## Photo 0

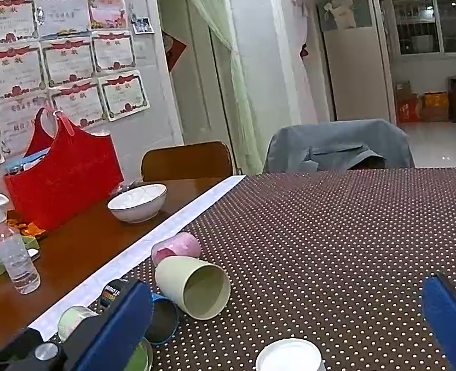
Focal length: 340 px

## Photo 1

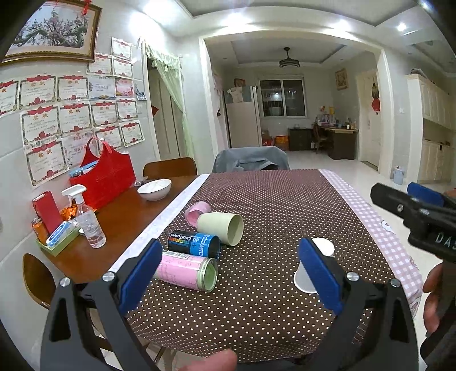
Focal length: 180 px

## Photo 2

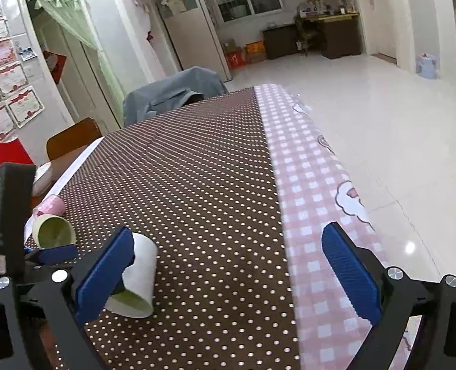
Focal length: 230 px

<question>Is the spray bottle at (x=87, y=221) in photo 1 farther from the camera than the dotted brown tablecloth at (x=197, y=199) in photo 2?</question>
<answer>yes</answer>
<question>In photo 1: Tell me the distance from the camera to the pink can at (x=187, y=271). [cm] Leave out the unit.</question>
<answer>28.3</answer>
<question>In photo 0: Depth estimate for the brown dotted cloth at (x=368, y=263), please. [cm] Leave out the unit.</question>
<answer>46.9</answer>
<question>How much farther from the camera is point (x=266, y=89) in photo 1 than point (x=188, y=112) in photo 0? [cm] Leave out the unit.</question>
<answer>174.2</answer>
